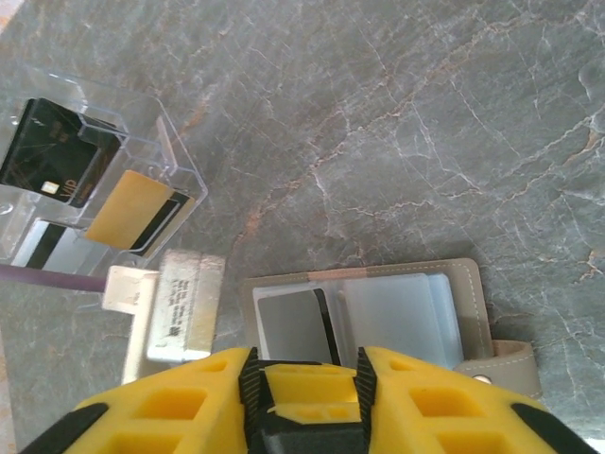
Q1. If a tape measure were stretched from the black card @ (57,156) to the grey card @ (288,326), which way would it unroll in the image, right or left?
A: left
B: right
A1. B

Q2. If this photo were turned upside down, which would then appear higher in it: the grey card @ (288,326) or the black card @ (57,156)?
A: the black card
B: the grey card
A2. B

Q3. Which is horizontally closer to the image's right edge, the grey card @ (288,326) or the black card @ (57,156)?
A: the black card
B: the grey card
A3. B

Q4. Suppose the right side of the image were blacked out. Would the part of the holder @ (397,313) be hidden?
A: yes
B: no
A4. A

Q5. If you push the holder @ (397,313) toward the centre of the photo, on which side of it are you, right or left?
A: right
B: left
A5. A

